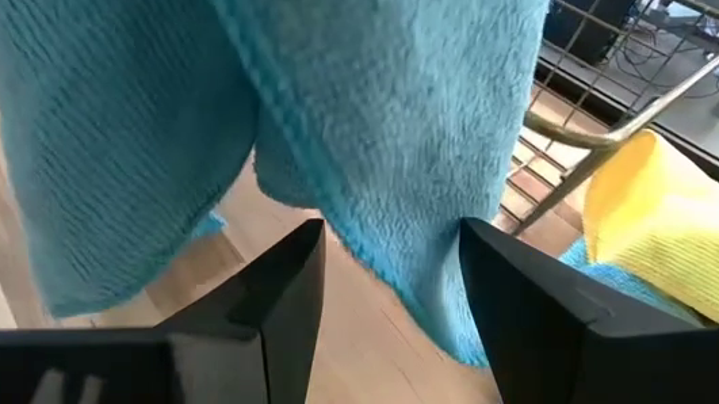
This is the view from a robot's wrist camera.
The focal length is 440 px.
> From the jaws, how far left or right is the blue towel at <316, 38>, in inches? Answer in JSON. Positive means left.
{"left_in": 0.6}
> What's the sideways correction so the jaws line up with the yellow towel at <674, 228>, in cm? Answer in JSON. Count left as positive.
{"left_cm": -14.2}
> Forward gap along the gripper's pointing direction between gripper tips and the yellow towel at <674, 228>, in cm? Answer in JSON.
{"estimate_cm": 8.7}
